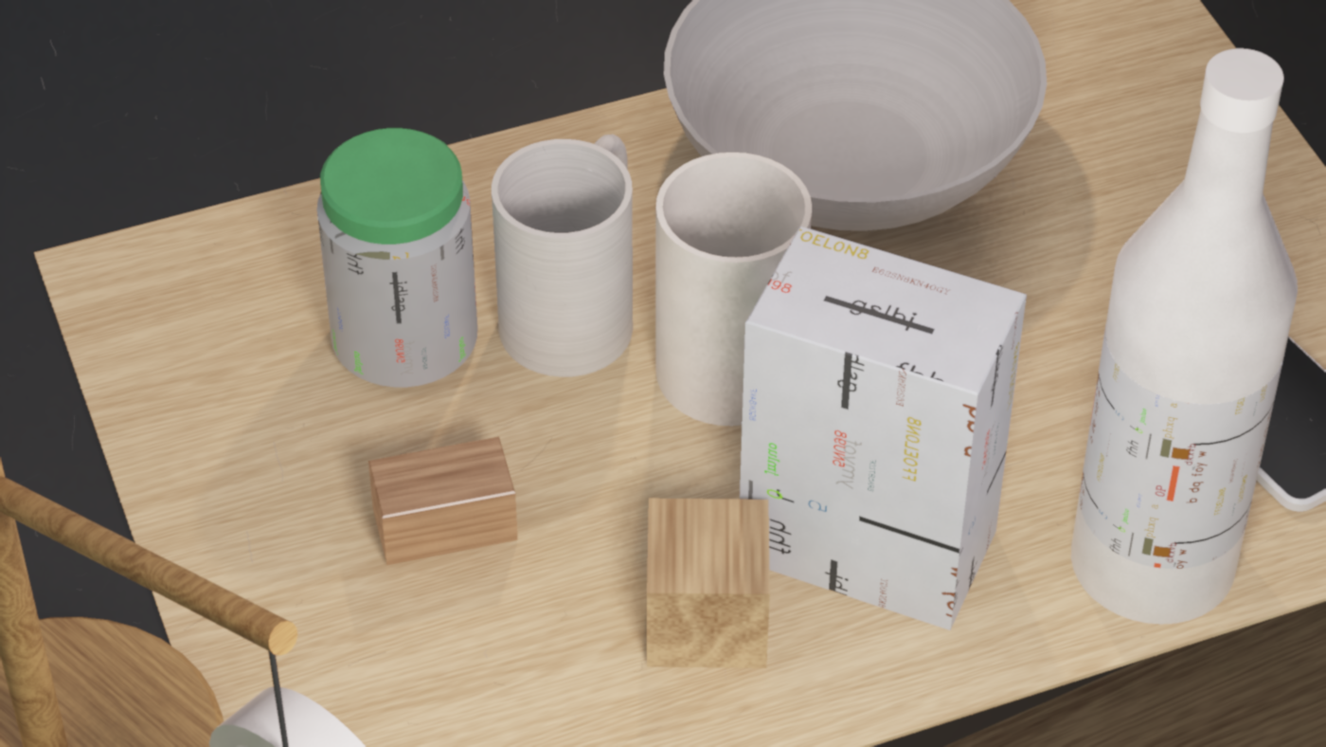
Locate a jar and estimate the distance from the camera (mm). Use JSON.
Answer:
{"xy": [398, 257], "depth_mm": 1445}

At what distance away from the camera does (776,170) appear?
4.795ft

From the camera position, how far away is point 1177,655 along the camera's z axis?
7.324 ft

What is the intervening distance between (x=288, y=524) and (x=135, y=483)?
0.255 ft

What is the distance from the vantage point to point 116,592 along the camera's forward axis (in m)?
1.436

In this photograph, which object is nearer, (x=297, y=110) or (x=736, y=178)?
(x=736, y=178)

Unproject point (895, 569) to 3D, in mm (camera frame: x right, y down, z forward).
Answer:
(104, 88, 1404)

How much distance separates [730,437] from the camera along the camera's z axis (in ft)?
4.911

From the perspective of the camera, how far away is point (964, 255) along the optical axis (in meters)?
1.579

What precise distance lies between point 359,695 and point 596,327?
0.731ft

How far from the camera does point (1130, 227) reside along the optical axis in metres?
1.593

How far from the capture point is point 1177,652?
2234mm

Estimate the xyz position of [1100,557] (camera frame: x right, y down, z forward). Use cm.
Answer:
(19.7, 8.3, 141.0)

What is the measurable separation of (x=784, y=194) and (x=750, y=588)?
0.205 meters

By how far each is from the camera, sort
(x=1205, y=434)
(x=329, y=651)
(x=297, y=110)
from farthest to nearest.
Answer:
(x=297, y=110)
(x=329, y=651)
(x=1205, y=434)

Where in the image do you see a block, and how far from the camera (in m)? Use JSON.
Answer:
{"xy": [443, 501], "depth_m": 1.424}

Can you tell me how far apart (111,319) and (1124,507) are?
20.18 inches

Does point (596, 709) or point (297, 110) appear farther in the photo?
point (297, 110)

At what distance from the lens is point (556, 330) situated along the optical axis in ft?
4.917
